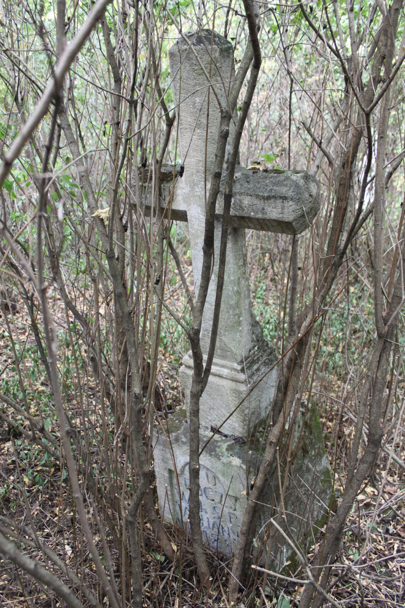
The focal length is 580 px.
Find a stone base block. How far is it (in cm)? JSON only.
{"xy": [236, 486], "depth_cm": 179.1}
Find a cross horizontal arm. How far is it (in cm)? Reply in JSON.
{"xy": [255, 199], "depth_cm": 155.0}
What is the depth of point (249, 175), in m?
1.583
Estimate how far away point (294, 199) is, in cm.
148.9
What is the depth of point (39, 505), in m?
2.092
